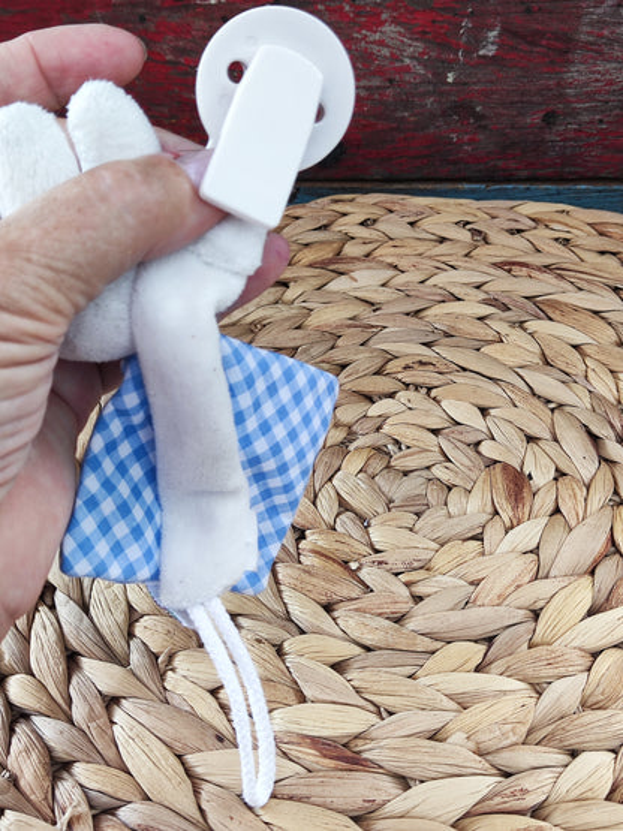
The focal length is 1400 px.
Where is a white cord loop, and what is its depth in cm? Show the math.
Position in the image: (234, 688)
Edges: (211, 601), (267, 801)
Span in pixels = √((267 - 211)² + (801 - 601)²) = 208 px
Actual span ≈ 5.3 cm
Distance from the camera = focal length · actual span / span in pixels = 1400 · 5.3 / 208 = 35.7 cm
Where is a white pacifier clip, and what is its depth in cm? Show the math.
Position in the image: (258, 193)
Edges: (246, 798), (276, 8)
Span in pixels = √((276 - 246)² + (798 - 8)²) = 791 px
Actual span ≈ 18.2 cm
Distance from the camera = focal length · actual span / span in pixels = 1400 · 18.2 / 791 = 32.2 cm
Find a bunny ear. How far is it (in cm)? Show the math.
Position in the image: (108, 126)
Edges: (72, 99), (147, 154)
Span in pixels = √((147 - 72)² + (154 - 99)²) = 93 px
Actual span ≈ 2.1 cm
Distance from the camera = focal length · actual span / span in pixels = 1400 · 2.1 / 93 = 31.6 cm
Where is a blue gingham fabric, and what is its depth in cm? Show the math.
Position in the image: (131, 464)
Edges: (62, 548), (334, 384)
Span in pixels = √((334 - 62)² + (548 - 384)²) = 318 px
Actual span ≈ 7.8 cm
Distance from the camera = focal length · actual span / span in pixels = 1400 · 7.8 / 318 = 34.3 cm
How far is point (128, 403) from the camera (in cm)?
33.3
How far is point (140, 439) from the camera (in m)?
0.341
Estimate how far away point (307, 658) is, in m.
0.400
